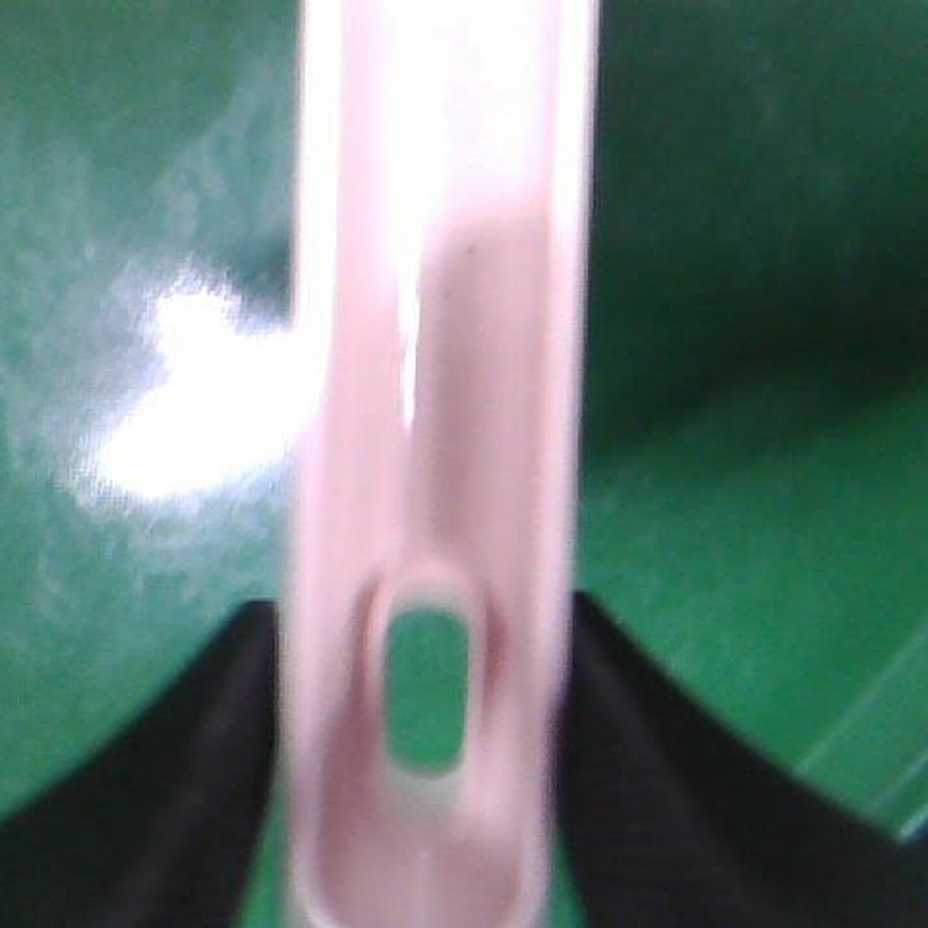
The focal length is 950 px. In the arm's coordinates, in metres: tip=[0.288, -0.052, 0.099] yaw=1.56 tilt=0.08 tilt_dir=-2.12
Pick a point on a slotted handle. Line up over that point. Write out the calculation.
Slotted handle: pixel (437, 482)
Where the gripper would land: (414, 660)
Offset right in the image ≈ 0.003 m
Offset up in the image ≈ 0.020 m
Image right, in the arm's axes = (cos(yaw), sin(yaw)) = (cos(1.56), sin(1.56)) = (0.011, 1.000)
Image up, in the arm's axes = (-sin(yaw), cos(yaw)) = (-1.000, 0.011)
Move = offset right × image right + offset up × image up = 0.003 × (0.011, 1.000) + 0.020 × (-1.000, 0.011) = (-0.020, 0.003) m
New position = tip + move = (0.288, -0.052) + (-0.020, 0.003) = (0.268, -0.049) m
Length of the move = √((-0.020)² + 0.003²) = 0.02022 m
Lined up before moving (within 0.02 m)? 0.02022 ≥ 0.02, so no
